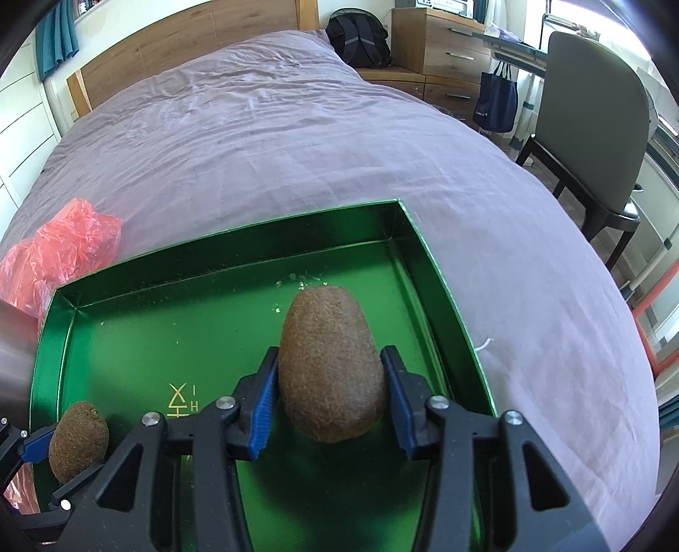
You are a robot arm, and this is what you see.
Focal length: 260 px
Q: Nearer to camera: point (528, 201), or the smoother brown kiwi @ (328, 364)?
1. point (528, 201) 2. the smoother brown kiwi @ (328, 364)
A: 2. the smoother brown kiwi @ (328, 364)
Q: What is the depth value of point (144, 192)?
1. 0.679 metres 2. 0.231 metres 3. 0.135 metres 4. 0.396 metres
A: 2. 0.231 metres
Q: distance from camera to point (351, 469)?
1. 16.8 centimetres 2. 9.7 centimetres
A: 2. 9.7 centimetres
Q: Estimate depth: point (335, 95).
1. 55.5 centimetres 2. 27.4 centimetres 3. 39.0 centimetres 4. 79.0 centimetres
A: 3. 39.0 centimetres
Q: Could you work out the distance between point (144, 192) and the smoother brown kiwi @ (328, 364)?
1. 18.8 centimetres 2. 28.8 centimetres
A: 2. 28.8 centimetres
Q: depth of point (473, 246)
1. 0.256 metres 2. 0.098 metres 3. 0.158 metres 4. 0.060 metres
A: 3. 0.158 metres
